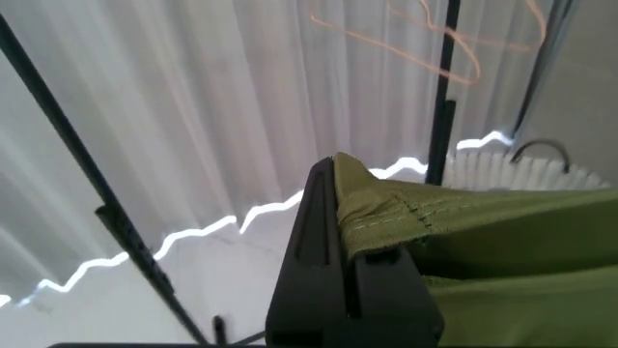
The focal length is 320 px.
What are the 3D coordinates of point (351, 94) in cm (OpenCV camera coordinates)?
(18.4, -34.8, 134.4)

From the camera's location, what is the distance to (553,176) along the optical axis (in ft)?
3.118

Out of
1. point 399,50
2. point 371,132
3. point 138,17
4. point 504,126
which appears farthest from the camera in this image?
point 504,126

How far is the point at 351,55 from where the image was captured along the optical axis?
1.253m

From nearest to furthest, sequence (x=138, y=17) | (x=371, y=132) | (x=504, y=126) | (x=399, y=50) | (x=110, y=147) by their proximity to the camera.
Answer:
(x=138, y=17), (x=110, y=147), (x=399, y=50), (x=371, y=132), (x=504, y=126)

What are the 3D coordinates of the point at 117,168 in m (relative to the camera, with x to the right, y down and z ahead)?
(-0.743, -0.025, 1.197)

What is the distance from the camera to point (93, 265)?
139.2 centimetres

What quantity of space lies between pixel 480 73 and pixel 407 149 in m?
0.496

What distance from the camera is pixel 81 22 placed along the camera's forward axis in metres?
0.918

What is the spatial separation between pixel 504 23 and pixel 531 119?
47.4 cm

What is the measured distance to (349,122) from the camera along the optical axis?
1.408 meters

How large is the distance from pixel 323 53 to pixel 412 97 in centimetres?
52.7

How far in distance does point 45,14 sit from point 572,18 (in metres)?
1.885

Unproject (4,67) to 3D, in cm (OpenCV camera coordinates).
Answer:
(-88.0, -31.2, 89.0)

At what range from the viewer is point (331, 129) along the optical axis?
4.646 ft

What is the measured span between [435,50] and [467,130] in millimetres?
593

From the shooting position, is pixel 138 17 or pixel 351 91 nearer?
pixel 138 17

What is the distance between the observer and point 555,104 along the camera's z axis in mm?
1402

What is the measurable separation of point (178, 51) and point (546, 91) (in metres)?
1.581

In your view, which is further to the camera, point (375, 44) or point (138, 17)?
point (375, 44)

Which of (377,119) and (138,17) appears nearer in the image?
(138,17)

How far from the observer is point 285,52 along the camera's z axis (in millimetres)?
1168

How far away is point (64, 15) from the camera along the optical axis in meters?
0.898
